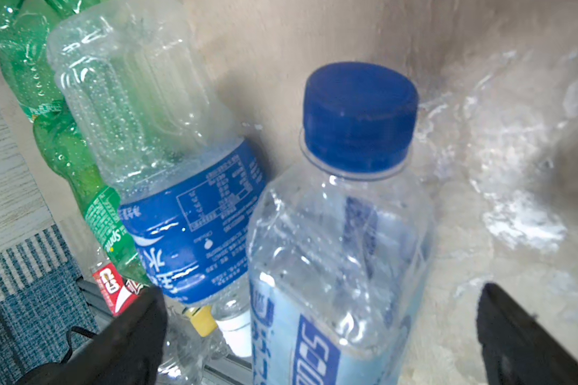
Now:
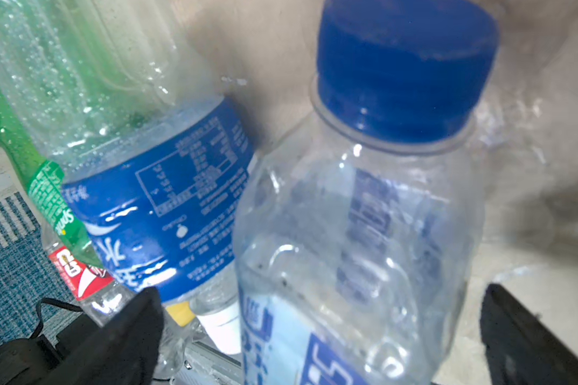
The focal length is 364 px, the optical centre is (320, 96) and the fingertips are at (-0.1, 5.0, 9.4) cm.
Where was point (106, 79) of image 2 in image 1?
[158, 126]
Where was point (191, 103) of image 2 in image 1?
[218, 144]
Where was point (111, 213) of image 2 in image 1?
[156, 228]
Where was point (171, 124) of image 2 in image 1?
[203, 160]
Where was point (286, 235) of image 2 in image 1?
[284, 240]
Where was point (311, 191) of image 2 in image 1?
[301, 210]
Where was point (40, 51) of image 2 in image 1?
[113, 106]
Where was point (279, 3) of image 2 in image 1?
[286, 68]
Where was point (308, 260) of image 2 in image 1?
[299, 259]
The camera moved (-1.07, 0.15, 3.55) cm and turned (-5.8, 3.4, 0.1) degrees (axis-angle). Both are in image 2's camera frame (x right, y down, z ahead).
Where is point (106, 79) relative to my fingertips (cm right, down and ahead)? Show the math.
Same point in image 1: (158, 126)
Lens distortion: small
Corrected for the turn = (158, 126) rotated by (5.8, -3.4, -0.1) degrees = (132, 90)
Disparity in x = 132 - 106 = 26 px
Pixels from centre = 132 - 320 = -188 px
Depth = (focal length · move right - pixels from centre · move ahead) / disparity = (364 · (-1.07) - (-188) · 3.55) / 26 = (-389.48 - (-667.4)) / 26 = 277.92 / 26 = 10.7 cm
Right of the camera = (x - centre x) · depth / focal length = (106 - 320) · 10.7 / 364 = -6.3 cm
Down from the camera = (y - centre y) · depth / focal length = (79 - 96) · 10.7 / 364 = -0.5 cm
Offset = (right, down, depth) - fingertips = (-6.3, -0.5, 10.7) - (-0.1, 5.0, 9.4) = (-6.2, -5.5, 1.3) cm
Between the fingers? no
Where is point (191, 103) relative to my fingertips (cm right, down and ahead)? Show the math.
Same point in image 1: (218, 144)
Lens distortion: small
Corrected for the turn = (218, 144) rotated by (5.8, -3.4, -0.1) degrees = (195, 108)
Disparity in y = 108 - 103 = 5 px, too small to triangulate
Estimated depth ≈ 12.6 cm
Right of the camera = (x - centre x) · depth / focal length = (191 - 320) · 12.6 / 364 = -4.5 cm
Down from the camera = (y - centre y) · depth / focal length = (103 - 96) · 12.6 / 364 = 0.2 cm
Offset = (right, down, depth) - fingertips = (-4.5, 0.2, 12.6) - (-0.1, 5.0, 9.4) = (-4.4, -4.8, 3.2) cm
Between the fingers? no
